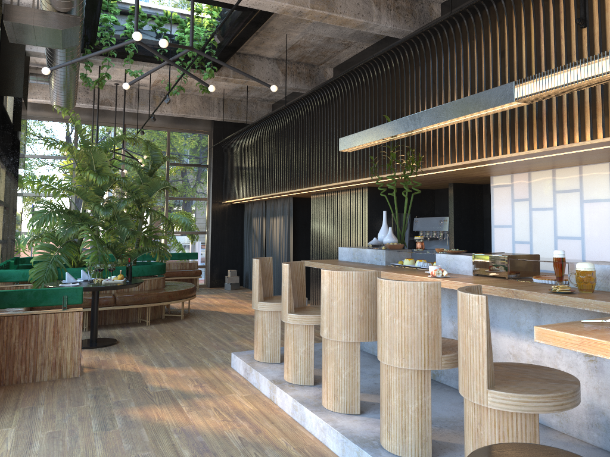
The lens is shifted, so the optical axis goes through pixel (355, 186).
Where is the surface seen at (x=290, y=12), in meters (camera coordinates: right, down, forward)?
(-0.78, -2.07, 6.29)

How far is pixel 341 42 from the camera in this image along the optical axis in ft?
28.4

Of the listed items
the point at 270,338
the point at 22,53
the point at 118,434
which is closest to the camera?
the point at 118,434

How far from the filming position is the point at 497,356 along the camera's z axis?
3.81m

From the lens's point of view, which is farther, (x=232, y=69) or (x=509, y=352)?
(x=232, y=69)

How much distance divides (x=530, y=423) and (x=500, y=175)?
413 cm

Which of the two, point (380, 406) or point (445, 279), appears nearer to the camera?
point (380, 406)

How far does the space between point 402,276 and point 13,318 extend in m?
3.58

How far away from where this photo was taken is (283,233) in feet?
34.5

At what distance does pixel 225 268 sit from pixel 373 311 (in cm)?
976

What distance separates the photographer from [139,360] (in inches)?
222

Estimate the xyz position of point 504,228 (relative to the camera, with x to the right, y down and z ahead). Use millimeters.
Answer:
(1702, 485, 6022)

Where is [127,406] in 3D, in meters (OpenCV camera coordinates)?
(-1.80, 1.75, 4.20)

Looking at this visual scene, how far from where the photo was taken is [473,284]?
3467 millimetres

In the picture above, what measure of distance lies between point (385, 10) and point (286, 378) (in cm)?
458

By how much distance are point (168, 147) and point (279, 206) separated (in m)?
3.64

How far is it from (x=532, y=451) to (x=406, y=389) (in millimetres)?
1315

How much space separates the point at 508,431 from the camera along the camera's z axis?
7.46 ft

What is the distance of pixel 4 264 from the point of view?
7.31 metres

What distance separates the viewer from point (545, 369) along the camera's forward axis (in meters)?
2.61

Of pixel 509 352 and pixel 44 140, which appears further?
pixel 44 140

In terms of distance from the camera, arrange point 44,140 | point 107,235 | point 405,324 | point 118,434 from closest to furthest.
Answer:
1. point 405,324
2. point 118,434
3. point 107,235
4. point 44,140

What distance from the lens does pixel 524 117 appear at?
454 cm
